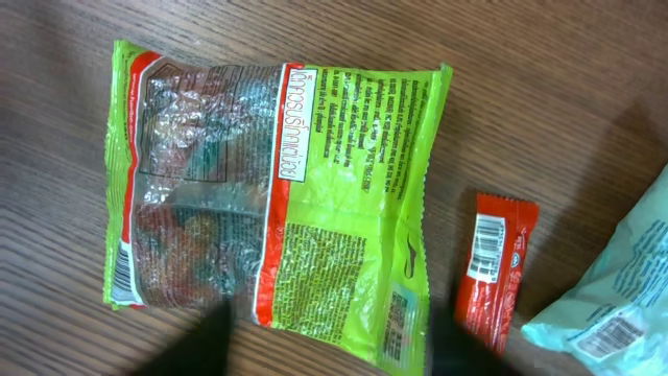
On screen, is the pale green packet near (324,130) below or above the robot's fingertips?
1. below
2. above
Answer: 2
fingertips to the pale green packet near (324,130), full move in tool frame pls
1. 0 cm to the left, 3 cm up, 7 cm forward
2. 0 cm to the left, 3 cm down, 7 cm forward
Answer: 1
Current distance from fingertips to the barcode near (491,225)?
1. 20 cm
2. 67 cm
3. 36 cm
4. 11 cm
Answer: 4
